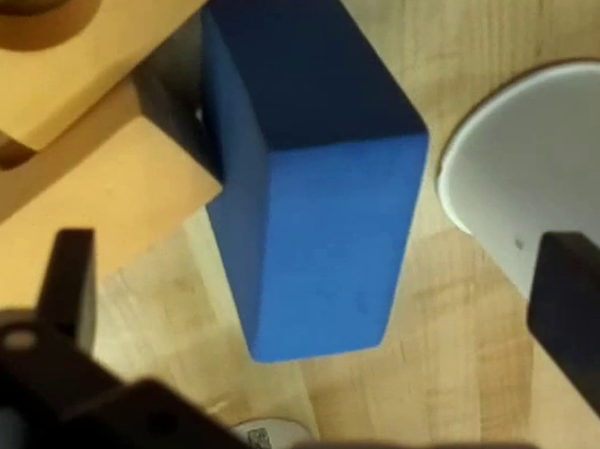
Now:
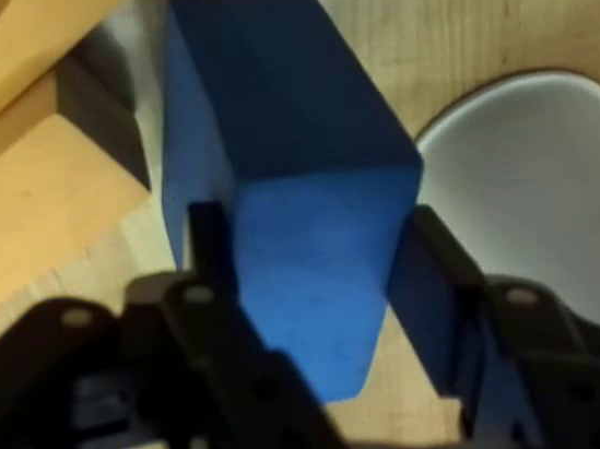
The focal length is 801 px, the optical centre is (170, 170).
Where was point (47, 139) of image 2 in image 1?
[131, 140]
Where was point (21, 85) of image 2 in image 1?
[102, 90]
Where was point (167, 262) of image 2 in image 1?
[216, 252]
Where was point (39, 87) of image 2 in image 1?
[120, 92]
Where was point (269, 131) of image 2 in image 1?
moved
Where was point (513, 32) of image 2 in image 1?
[546, 26]
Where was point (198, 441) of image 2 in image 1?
on the gripper
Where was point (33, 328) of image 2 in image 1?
on the gripper
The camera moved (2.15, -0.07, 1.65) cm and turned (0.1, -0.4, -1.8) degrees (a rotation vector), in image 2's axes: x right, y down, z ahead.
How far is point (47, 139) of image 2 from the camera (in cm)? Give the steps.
Match in image 1: (131, 140)
Lens distortion: small
With the camera's turn undone = (131, 140) rotated by (-0.1, 0.4, 1.8) degrees = (138, 140)
Shift in x = 138 - 47 = 91 px
Pixels from centre = 138 - 170 = -32 px
Depth = (focal length · move right - pixels from centre · move ahead) / shift = (801 · 2.15 - (-32) · 1.65) / 91 = (1722.15 - (-52.8)) / 91 = 1774.95 / 91 = 19.5 cm
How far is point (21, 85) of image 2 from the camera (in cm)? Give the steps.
Match in image 1: (102, 90)
Lens distortion: small
With the camera's turn undone = (102, 90) rotated by (-0.1, 0.4, 1.8) degrees = (110, 89)
Shift in x = 110 - 21 = 89 px
Pixels from centre = 110 - 170 = -60 px
Depth = (focal length · move right - pixels from centre · move ahead) / shift = (801 · 2.15 - (-60) · 1.65) / 89 = (1722.15 - (-99)) / 89 = 1821.15 / 89 = 20.5 cm
